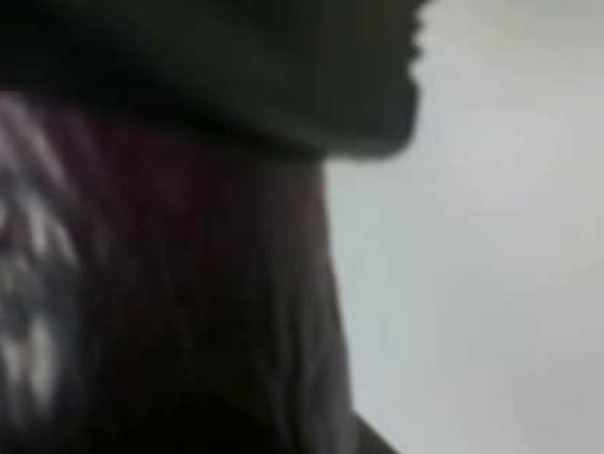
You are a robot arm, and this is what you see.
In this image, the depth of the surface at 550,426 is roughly 276 millimetres.
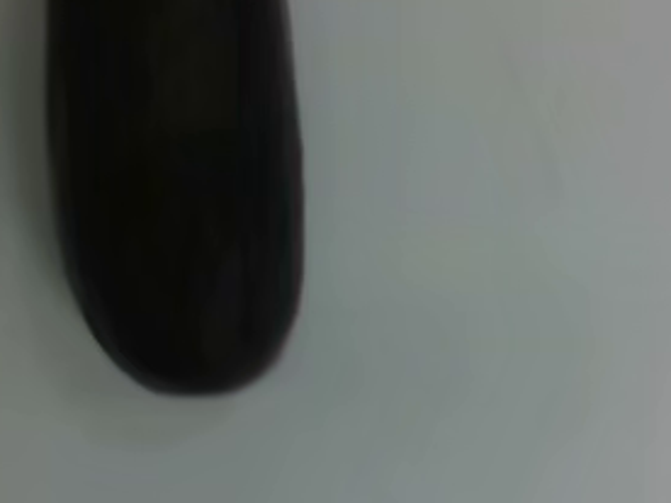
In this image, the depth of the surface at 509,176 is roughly 275 millimetres.
